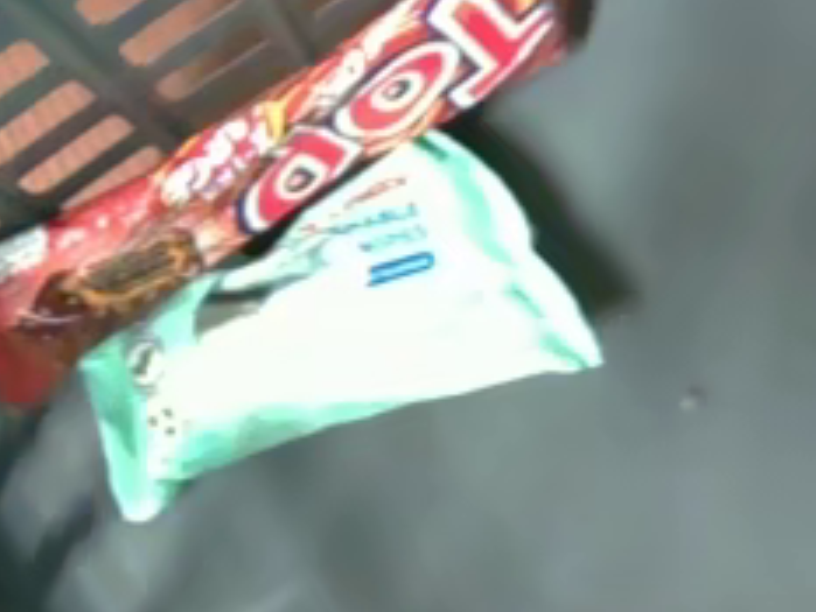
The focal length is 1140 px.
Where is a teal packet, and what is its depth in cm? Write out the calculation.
Pixel: (397, 306)
Edges: (90, 395), (531, 243)
Apparent size = √((531 - 90)² + (395 - 243)²) = 466 px
True size ≈ 11.7 cm
Distance = focal length × true size / apparent size = 1140 × 11.7 / 466 = 28.6 cm
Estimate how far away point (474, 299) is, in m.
0.267
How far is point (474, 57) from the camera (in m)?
0.267
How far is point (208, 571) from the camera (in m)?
0.299
